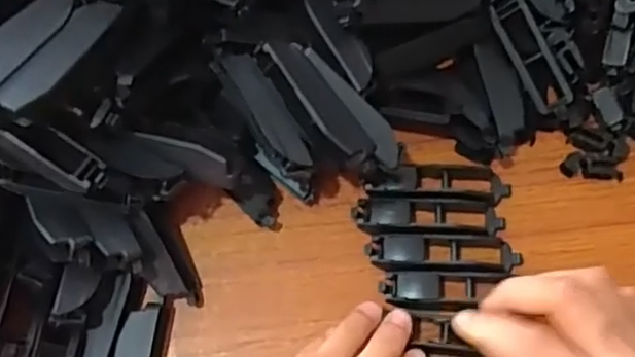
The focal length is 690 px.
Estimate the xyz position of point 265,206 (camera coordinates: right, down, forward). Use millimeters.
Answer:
(-27, 14, 349)

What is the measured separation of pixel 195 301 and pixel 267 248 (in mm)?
46

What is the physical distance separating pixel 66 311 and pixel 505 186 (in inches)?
8.90

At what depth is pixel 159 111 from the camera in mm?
338

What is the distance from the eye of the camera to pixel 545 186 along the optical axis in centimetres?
36.3

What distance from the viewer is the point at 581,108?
0.367 m

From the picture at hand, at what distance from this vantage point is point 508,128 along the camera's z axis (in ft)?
1.129

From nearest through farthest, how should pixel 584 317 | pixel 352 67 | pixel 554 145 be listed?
pixel 584 317, pixel 352 67, pixel 554 145

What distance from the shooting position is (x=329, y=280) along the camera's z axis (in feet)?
1.153

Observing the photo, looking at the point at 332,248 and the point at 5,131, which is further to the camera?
the point at 332,248

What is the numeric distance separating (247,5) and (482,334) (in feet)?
0.584

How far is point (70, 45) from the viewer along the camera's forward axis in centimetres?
28.9

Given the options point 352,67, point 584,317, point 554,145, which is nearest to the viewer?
point 584,317

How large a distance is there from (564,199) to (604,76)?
0.066 metres

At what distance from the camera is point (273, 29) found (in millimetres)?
343

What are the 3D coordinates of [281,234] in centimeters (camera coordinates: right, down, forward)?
(-1.9, 2.9, 36.1)

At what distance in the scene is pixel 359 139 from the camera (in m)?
0.324

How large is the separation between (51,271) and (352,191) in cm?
15.5

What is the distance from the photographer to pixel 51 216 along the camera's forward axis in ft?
1.055

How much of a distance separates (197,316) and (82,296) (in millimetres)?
59

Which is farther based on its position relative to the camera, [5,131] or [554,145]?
[554,145]

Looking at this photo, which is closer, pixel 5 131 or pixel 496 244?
pixel 5 131

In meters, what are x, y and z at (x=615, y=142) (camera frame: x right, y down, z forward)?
(0.156, -0.019, 0.360)
